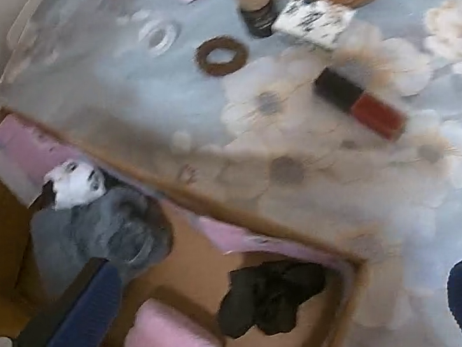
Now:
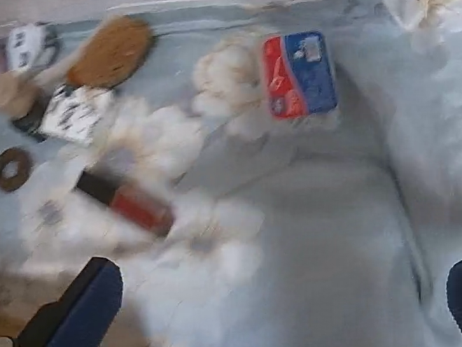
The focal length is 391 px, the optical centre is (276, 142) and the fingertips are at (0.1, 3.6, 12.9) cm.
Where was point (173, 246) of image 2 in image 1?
[403, 149]
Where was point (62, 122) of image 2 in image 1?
[303, 24]
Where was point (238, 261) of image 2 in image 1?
[456, 172]
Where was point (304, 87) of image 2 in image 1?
out of view
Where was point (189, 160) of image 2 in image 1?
[421, 85]
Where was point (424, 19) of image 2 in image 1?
out of view
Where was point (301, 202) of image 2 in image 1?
out of view
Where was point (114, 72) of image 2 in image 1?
out of view
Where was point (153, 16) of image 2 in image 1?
out of view
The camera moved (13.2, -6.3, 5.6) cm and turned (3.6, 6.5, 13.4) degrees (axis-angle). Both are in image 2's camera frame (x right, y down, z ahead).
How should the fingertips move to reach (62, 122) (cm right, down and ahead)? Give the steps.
Match in image 1: (303, 24)
Lens distortion: too large to triangulate
Depth by eye ≈ 27.7 cm
Right of the camera ≈ -17.0 cm
Down from the camera ≈ -1.6 cm
Offset = (right, down, depth) - fingertips = (-17.0, -1.6, 27.7) - (0.1, 3.6, 12.9) = (-17.1, -5.2, 14.8) cm
If I closed now, would that point be between the fingertips? no
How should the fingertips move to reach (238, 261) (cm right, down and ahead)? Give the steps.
Match in image 1: (456, 172)
Lens distortion: too large to triangulate
Depth by eye ≈ 22.4 cm
Right of the camera ≈ -2.2 cm
Down from the camera ≈ 7.0 cm
Offset = (right, down, depth) - fingertips = (-2.2, 7.0, 22.4) - (0.1, 3.6, 12.9) = (-2.3, 3.4, 9.5) cm
If I closed now, would that point be between the fingertips? no
